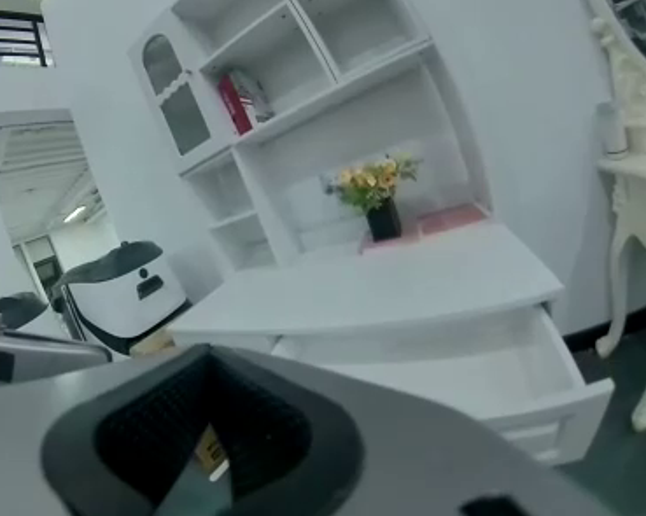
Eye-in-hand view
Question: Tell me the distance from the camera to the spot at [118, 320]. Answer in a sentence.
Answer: Looking through the camera, the spot at [118, 320] is about 929 millimeters away.

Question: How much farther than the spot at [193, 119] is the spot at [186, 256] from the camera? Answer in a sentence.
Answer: Subtracting the depth of the spot at [193, 119] from that of the spot at [186, 256] gives 578 millimeters.

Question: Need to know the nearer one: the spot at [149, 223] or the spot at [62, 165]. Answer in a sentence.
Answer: Looking at the spot at [149, 223] and the spot at [62, 165], what sits nearer the lens is the spot at [149, 223].

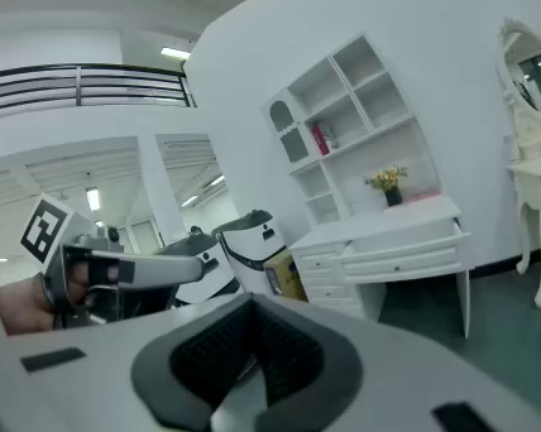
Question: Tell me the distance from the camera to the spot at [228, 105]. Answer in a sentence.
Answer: Looking through the camera, the spot at [228, 105] is about 2060 millimeters away.

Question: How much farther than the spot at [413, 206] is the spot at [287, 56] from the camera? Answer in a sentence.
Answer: Subtracting the depth of the spot at [413, 206] from that of the spot at [287, 56] gives 414 millimeters.

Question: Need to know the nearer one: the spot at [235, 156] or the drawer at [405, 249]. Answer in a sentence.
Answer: Looking at the spot at [235, 156] and the drawer at [405, 249], what sits nearer the lens is the drawer at [405, 249].

